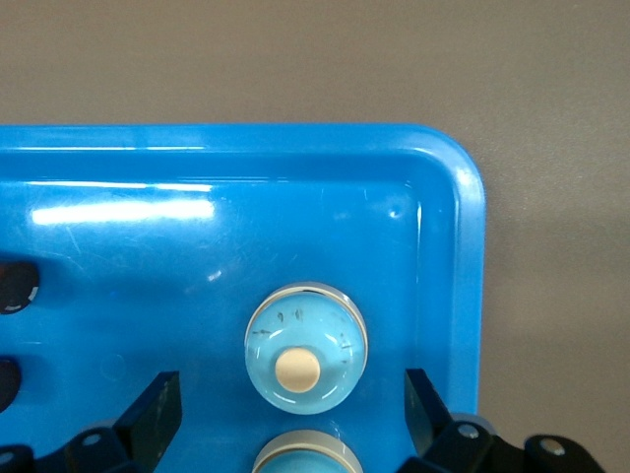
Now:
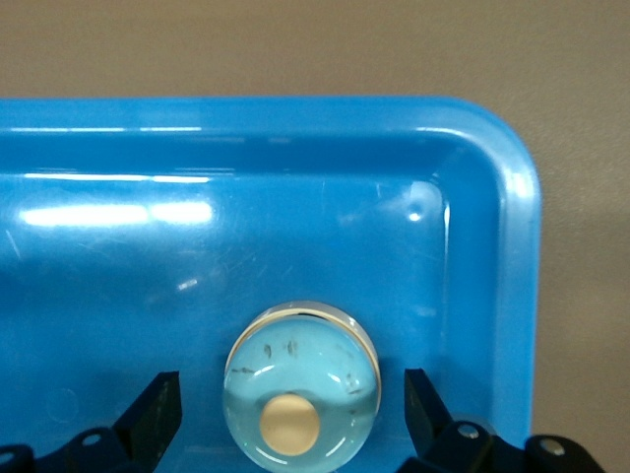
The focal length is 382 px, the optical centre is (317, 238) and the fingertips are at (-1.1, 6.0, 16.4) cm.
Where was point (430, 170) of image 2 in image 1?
[405, 179]
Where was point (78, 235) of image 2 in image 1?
[124, 230]
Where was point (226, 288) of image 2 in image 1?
[245, 271]
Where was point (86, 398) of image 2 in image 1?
[132, 361]
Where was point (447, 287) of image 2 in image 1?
[419, 269]
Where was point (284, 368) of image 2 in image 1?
[293, 329]
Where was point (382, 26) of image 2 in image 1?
[368, 62]
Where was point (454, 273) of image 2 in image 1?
[425, 258]
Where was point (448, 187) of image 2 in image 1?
[418, 192]
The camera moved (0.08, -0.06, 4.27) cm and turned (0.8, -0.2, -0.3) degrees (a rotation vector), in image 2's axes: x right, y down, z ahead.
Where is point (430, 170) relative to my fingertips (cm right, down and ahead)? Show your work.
Same point in image 1: (405, 179)
Lens distortion: small
With the camera's turn undone = (405, 179) rotated by (-0.8, 0.2, 0.3) degrees = (407, 185)
Shift in x = 407 − 430 = -23 px
Pixels from centre = 407 − 317 = 90 px
Depth = (focal length × move right − pixels from centre × move ahead) / shift = (382 × 0.08 − 90 × 4.27) / (-23) = (30.56 − 384.3) / (-23) = -353.74 / (-23) = 15.4 cm
Right of the camera = (x − centre x) × depth / focal length = (430 − 317) × 15.4 / 382 = 4.6 cm
Down from the camera = (y − centre y) × depth / focal length = (170 − 238) × 15.4 / 382 = -2.7 cm
Offset = (right, down, depth) − fingertips = (4.6, -2.7, 15.4) − (-1.1, 6.0, 16.4) = (5.7, -8.7, -1.0) cm
Is that point where the fingertips would close? no
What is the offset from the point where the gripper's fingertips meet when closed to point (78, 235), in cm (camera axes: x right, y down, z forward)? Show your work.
Same point in image 1: (124, 230)
Lens distortion: small
With the camera's turn undone = (124, 230) rotated by (-0.8, 0.2, 0.3) degrees = (126, 234)
Shift in x = 126 − 78 = 48 px
Pixels from centre = 126 − 317 = -191 px
Depth = (focal length × move right − pixels from centre × move ahead) / shift = (382 × 0.08 − (-191) × 4.27) / 48 = (30.56 − (-815.57)) / 48 = 846.13 / 48 = 17.6 cm
Right of the camera = (x − centre x) × depth / focal length = (78 − 317) × 17.6 / 382 = -11.0 cm
Down from the camera = (y − centre y) × depth / focal length = (235 − 238) × 17.6 / 382 = -0.1 cm
Offset = (right, down, depth) − fingertips = (-11.0, -0.1, 17.6) − (-1.1, 6.0, 16.4) = (-9.9, -6.1, 1.2) cm
Is that point where the fingertips would close? no
